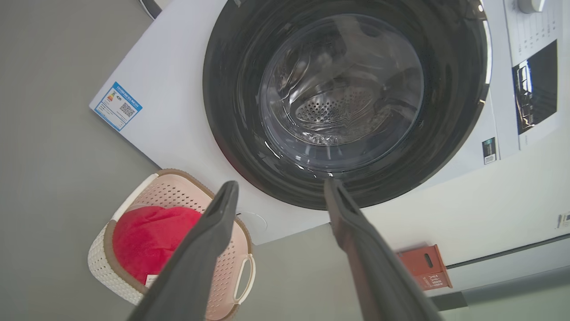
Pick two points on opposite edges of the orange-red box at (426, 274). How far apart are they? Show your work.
Physical span ≈ 30.3 cm
Opposite edges: (417, 248), (431, 289)
Span in pixels = √((431 - 417)² + (289 - 248)²) = 43 px
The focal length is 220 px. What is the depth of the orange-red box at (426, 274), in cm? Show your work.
Distance from the camera = focal length · physical span / span in pixels = 220 · 30.3 / 43 = 155.0 cm
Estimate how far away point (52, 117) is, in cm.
43.1
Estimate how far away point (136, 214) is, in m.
0.444
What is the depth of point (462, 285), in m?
1.750
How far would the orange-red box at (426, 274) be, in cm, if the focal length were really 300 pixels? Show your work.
Distance from the camera = focal length · physical span / span in pixels = 300 · 30.3 / 43 = 211.4 cm
